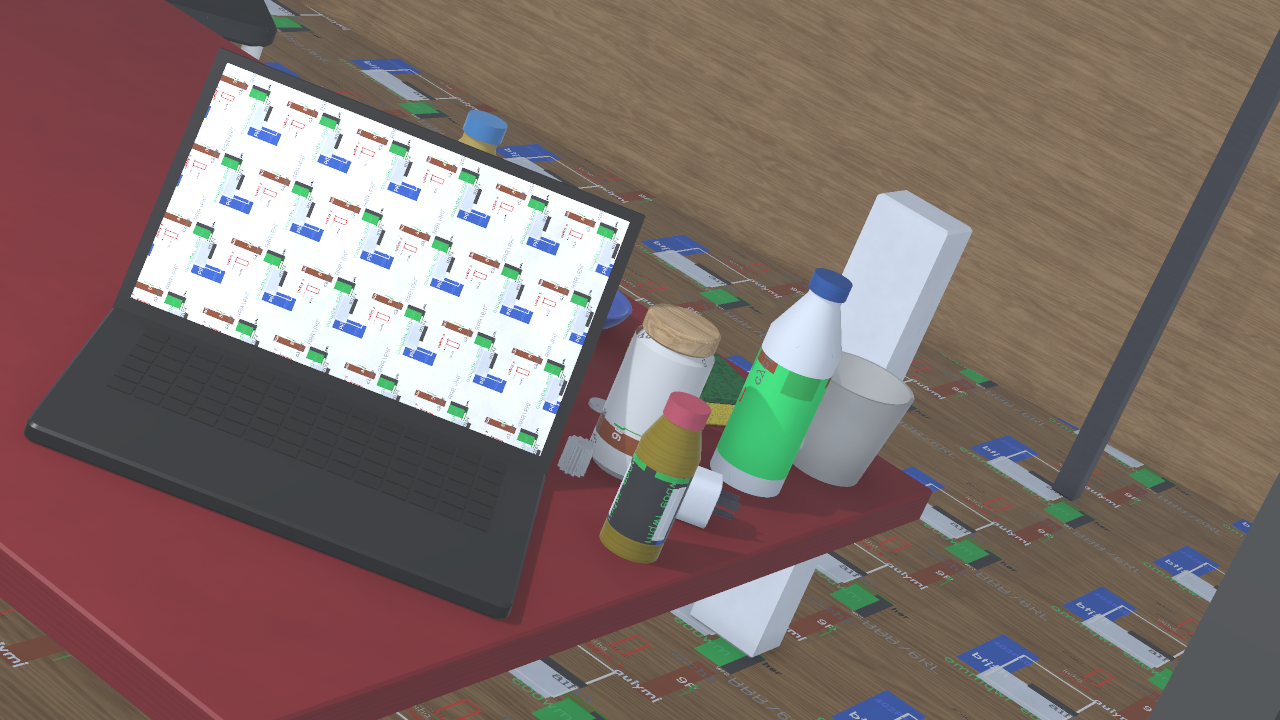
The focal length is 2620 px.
[request] closer one? the cup near [852, 421] / pixel [1029, 89]
[reply] cup near [852, 421]
[request] Tell me the distance between the camera and the gear near [576, 456]. Measure in m. Digits only.
[reply] 1.87
[request] What's the depth of pixel [1118, 107] in this frame (m)? Digits only.
[reply] 4.65
[request] Depth to the laptop near [348, 335], please. Measure in m. Digits only.
[reply] 1.82
[request] Check whether the distance from the camera to the bottle near [784, 389] exceeds 3 m. Reply YES or NO.
[reply] NO
